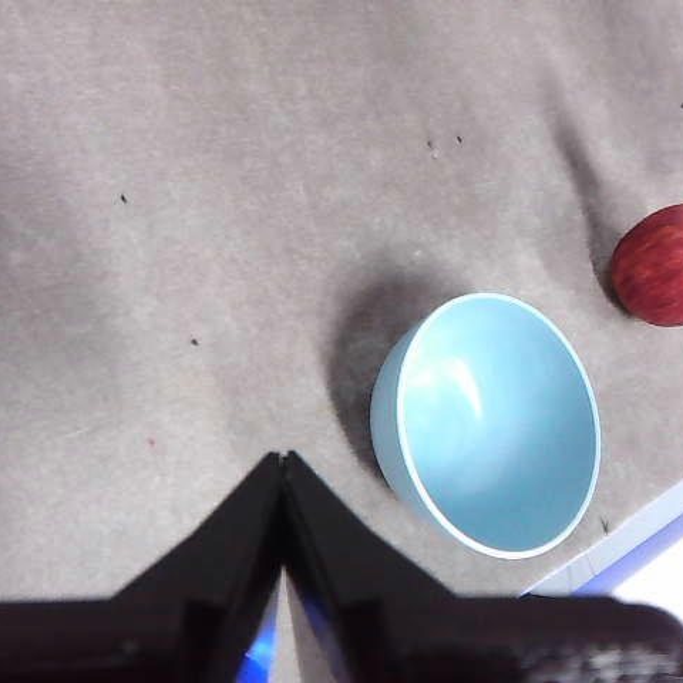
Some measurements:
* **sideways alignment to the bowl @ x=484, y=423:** right: 11.0 cm
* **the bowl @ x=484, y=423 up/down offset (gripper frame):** down: 9.3 cm
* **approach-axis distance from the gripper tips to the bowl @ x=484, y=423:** 20.9 cm
